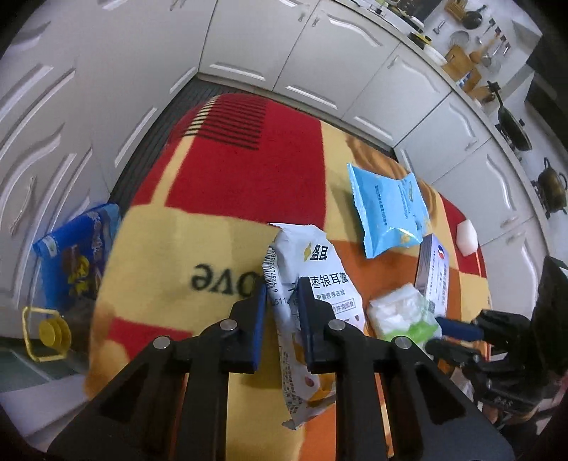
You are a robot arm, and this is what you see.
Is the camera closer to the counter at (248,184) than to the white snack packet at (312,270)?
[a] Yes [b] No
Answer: b
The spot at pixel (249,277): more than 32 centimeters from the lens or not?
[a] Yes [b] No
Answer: b
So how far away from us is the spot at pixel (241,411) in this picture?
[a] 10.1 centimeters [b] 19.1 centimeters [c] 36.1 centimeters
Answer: a
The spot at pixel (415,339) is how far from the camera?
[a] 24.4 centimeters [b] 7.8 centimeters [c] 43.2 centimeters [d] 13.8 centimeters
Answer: d
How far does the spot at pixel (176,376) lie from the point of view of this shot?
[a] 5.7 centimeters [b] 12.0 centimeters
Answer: a
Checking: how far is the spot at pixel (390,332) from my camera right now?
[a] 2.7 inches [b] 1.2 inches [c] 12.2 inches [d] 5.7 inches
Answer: d
